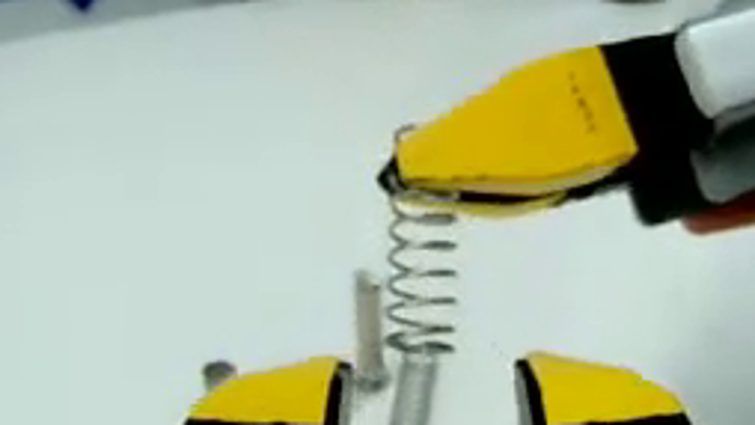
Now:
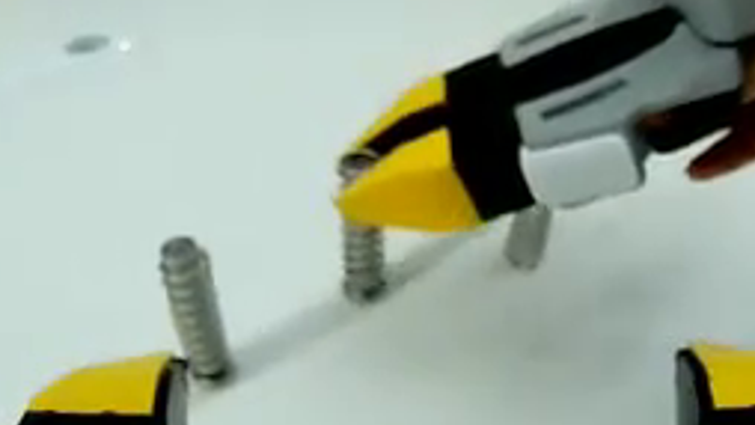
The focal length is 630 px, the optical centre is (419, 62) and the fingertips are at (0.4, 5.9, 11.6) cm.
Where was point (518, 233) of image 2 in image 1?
[402, 406]
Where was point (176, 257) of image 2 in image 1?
out of view
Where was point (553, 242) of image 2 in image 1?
[439, 407]
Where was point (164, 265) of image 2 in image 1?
out of view
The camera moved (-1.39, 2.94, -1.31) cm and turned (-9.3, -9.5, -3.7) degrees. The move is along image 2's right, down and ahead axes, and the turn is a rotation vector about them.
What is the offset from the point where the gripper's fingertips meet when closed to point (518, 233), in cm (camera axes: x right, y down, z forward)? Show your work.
Same point in image 1: (402, 406)
Lens distortion: too large to triangulate
Depth by eye ≈ 25.3 cm
Right of the camera ≈ 4.1 cm
Down from the camera ≈ 7.1 cm
Offset = (right, down, depth) − fingertips = (4.1, 7.1, 25.3) − (0.4, 5.9, 11.6) = (3.7, 1.2, 13.7) cm
Would the fingertips close on that exact spot? no
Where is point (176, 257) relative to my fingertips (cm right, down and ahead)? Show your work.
Same point in image 1: out of view, so can't triangulate
Depth by eye ≈ 16.4 cm
Right of the camera ≈ -6.9 cm
Down from the camera ≈ 5.5 cm
Offset = (right, down, depth) − fingertips = (-6.9, 5.5, 16.4) − (0.4, 5.9, 11.6) = (-7.3, -0.4, 4.8) cm
Would the fingertips close on that exact spot? no
